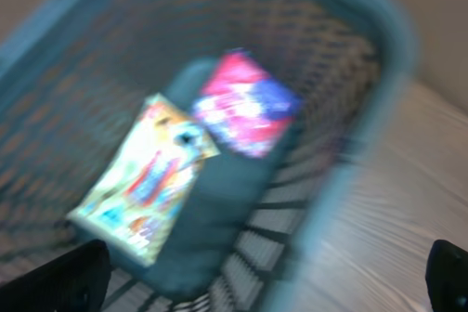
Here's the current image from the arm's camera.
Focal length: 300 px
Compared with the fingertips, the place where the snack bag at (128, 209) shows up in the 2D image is higher.
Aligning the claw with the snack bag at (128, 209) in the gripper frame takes 19 centimeters left and 19 centimeters down.
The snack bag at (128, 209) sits 39 centimeters from the gripper's fingertips.
